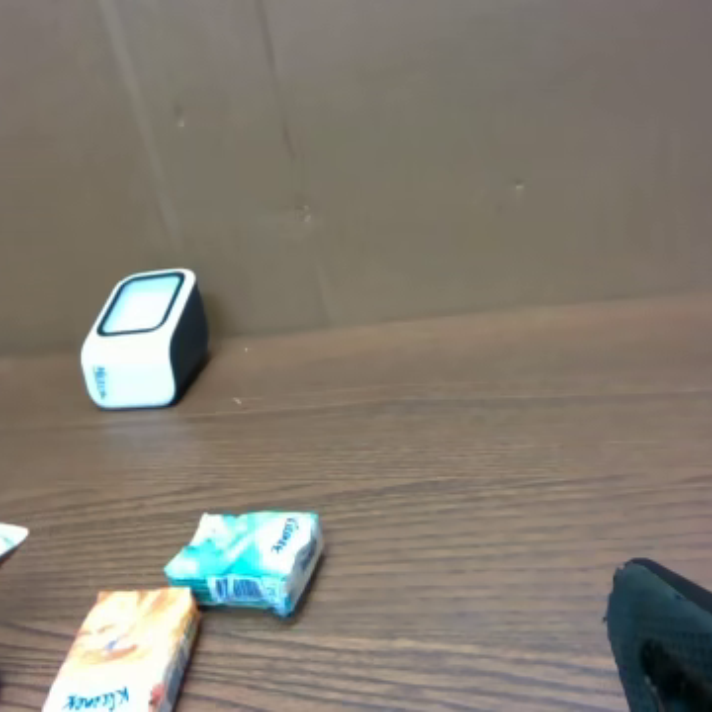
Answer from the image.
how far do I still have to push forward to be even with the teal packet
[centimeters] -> 17.9cm
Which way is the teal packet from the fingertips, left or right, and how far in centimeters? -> left 3.1cm
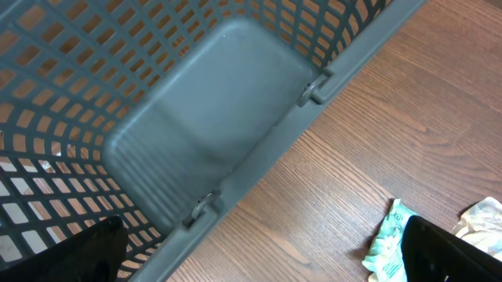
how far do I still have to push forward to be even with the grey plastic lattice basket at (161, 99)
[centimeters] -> 36.4cm
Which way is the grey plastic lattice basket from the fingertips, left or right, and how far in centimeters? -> left 16.1cm
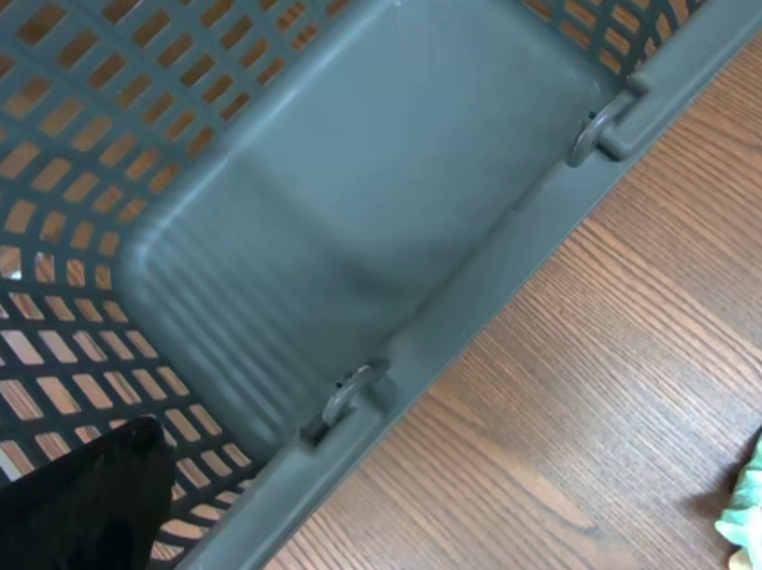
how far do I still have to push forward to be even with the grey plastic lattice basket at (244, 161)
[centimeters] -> 35.8cm
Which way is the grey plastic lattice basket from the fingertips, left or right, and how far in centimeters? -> left 16.6cm
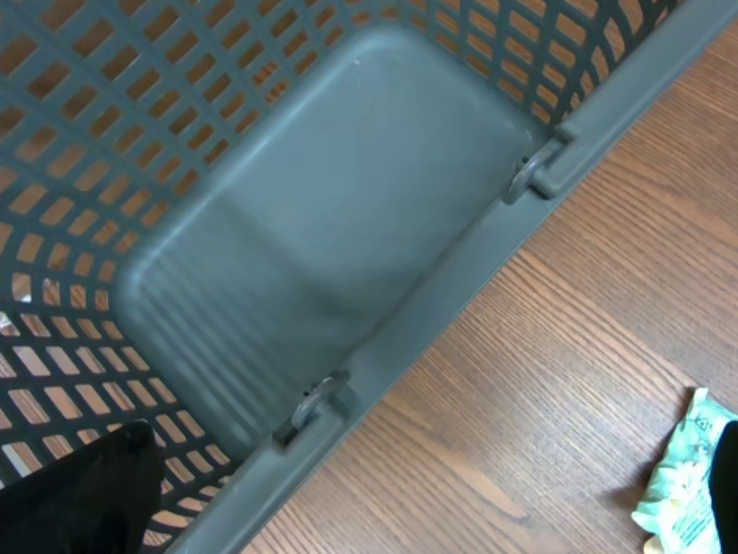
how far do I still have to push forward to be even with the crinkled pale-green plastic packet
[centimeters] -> 16.6cm
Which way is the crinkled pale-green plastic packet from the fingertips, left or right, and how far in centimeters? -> right 17.7cm
